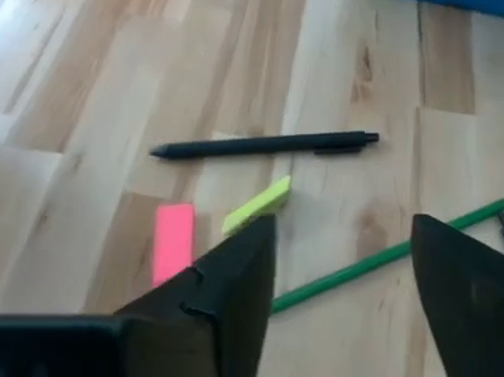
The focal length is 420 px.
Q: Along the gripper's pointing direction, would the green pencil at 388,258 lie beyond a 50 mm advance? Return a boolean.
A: True
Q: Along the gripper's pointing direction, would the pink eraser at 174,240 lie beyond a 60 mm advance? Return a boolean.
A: True
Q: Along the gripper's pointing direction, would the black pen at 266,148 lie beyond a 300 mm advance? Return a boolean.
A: False
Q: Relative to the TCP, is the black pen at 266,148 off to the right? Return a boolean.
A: False
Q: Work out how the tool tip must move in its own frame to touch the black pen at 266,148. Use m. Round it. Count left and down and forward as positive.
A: +0.04, +0.03, +0.16
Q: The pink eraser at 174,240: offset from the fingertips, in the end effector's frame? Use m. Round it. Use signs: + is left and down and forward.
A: +0.09, +0.07, +0.11
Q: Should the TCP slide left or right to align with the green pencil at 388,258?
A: right
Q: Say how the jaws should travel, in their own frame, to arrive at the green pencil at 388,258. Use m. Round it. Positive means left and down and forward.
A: -0.03, +0.08, +0.11
